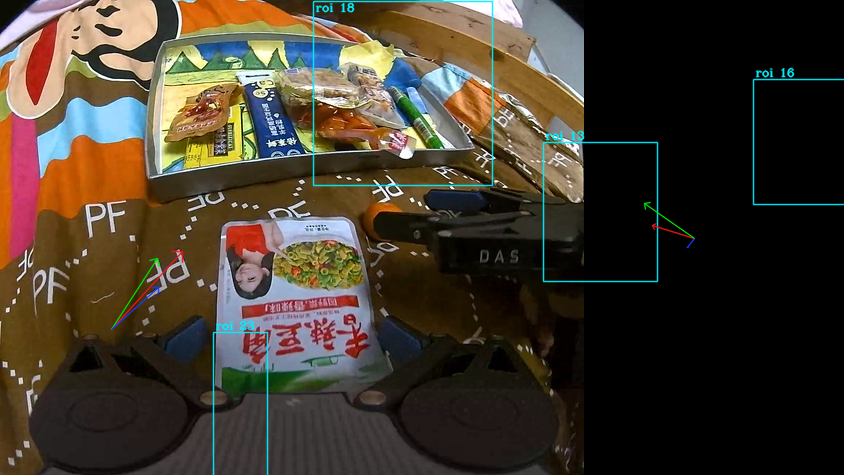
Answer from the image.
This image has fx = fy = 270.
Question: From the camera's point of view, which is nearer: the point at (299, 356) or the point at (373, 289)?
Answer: the point at (299, 356)

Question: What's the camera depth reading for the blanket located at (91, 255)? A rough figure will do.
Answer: 137 mm

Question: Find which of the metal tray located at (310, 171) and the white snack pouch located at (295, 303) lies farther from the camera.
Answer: the metal tray

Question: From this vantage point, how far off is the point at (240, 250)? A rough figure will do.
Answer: 182 mm

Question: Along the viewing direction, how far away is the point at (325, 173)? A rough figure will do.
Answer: 236 mm

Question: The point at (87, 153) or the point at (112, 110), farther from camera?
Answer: the point at (112, 110)

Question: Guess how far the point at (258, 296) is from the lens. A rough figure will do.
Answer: 159 mm

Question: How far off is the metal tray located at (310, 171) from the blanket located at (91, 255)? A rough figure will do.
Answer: 184 mm

